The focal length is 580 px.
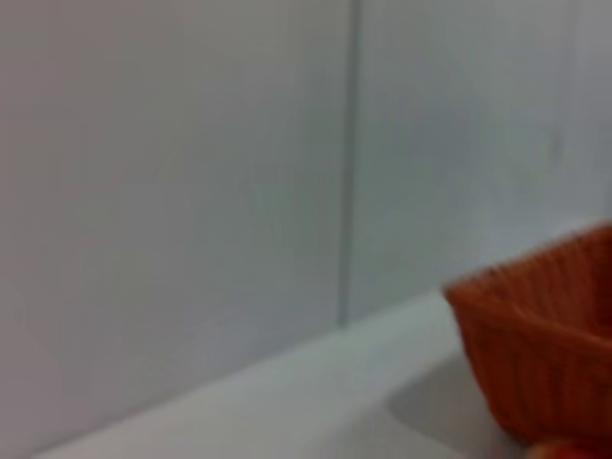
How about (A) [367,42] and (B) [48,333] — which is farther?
(A) [367,42]

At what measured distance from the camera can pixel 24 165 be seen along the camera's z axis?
321mm

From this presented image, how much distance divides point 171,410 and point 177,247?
12.2cm

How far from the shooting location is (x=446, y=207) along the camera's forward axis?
0.612 meters

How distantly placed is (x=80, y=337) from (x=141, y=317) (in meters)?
0.041

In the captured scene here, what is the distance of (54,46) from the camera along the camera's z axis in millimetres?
316

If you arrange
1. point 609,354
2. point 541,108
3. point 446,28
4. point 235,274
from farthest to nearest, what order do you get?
point 541,108 > point 446,28 > point 235,274 > point 609,354

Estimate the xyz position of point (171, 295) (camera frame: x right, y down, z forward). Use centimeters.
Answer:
(-9.0, 4.4, 41.0)

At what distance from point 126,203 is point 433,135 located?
32.0 cm

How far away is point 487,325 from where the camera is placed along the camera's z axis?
14.45 inches

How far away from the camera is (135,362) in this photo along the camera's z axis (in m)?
0.402

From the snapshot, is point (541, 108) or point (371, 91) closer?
point (371, 91)

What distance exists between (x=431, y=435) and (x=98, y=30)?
33.3cm

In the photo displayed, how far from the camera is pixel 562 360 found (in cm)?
33.6

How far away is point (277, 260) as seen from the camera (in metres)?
0.472

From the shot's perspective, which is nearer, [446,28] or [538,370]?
[538,370]

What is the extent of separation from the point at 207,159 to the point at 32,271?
13.2 centimetres

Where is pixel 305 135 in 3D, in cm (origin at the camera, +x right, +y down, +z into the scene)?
(0.5, -7.7, 46.1)

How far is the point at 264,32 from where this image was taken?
16.24 inches

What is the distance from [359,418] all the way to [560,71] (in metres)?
0.500

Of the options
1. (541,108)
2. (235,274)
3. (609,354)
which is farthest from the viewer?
(541,108)

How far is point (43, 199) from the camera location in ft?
1.091

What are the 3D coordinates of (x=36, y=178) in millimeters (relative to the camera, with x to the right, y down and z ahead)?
(-146, -30, 327)
